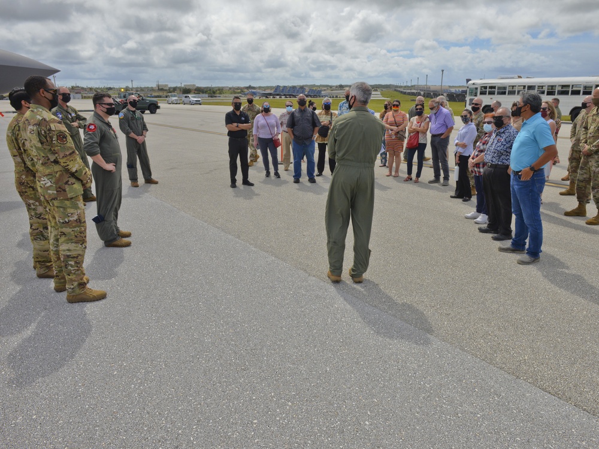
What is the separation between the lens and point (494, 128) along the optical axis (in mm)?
6379

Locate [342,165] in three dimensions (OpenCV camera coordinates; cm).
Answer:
(44, -60, 390)

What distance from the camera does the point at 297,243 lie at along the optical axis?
5.34 m

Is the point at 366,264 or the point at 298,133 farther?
the point at 298,133

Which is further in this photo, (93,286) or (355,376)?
(93,286)

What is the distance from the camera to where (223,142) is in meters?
16.6

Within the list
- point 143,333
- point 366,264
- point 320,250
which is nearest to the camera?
point 143,333

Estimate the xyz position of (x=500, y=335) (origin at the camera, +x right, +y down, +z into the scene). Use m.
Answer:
(1.69, 0.94, 3.22)

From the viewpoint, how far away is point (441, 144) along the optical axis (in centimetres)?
848

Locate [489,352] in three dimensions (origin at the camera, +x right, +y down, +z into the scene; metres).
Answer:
(1.50, 1.01, 3.01)

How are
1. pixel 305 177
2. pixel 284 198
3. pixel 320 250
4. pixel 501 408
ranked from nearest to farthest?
pixel 501 408 → pixel 320 250 → pixel 284 198 → pixel 305 177

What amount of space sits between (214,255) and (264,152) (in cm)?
532

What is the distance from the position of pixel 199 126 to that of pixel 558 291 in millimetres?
22633

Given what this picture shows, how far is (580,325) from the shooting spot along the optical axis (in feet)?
11.0

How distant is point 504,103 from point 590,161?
24.6m

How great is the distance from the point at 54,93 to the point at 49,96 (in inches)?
2.4

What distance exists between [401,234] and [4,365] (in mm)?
4795

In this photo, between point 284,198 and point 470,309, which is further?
point 284,198

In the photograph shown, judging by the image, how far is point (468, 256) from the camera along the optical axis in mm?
4898

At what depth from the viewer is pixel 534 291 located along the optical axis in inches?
157

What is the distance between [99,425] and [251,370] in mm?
1007

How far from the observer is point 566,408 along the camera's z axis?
7.98ft

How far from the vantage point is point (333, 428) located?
231 cm
